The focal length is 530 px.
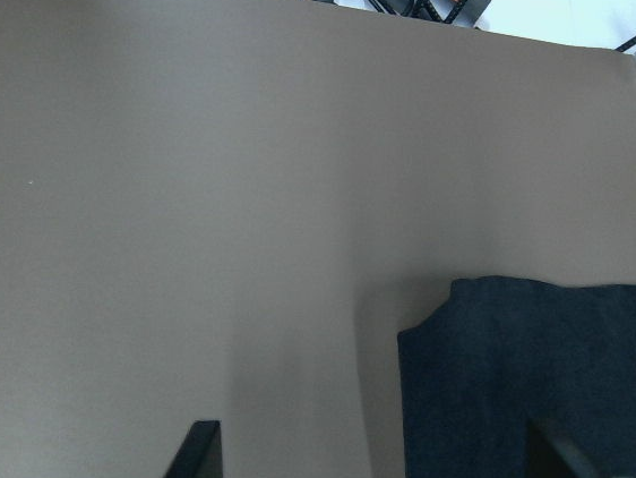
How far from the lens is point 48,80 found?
0.27m

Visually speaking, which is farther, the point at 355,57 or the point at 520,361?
the point at 355,57

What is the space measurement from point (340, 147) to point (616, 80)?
207 mm

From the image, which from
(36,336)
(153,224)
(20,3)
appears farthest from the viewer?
(20,3)

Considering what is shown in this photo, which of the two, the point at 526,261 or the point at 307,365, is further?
the point at 526,261

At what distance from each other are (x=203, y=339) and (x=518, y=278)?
0.18 m

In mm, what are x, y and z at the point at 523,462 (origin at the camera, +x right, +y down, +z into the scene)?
(101, 110, 255)

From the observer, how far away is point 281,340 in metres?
0.25

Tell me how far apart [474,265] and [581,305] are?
65 millimetres

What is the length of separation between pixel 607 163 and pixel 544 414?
167 millimetres

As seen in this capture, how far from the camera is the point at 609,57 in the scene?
0.35 meters

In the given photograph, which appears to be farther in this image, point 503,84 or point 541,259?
point 503,84

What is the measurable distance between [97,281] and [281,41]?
0.17 meters

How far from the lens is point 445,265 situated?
11.32 inches

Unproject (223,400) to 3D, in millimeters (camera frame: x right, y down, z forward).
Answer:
(-43, 73, 239)

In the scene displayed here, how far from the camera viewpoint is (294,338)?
25.6 centimetres

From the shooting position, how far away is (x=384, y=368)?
0.26m

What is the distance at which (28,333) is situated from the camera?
23.2cm

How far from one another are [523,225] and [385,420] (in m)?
0.14

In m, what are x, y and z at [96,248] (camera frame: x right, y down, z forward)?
(-0.104, 0.005, 0.251)

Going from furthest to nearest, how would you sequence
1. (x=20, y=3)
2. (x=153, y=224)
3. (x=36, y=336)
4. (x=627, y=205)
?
1. (x=627, y=205)
2. (x=20, y=3)
3. (x=153, y=224)
4. (x=36, y=336)

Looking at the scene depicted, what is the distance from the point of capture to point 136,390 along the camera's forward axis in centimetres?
23.3

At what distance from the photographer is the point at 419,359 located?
0.862ft
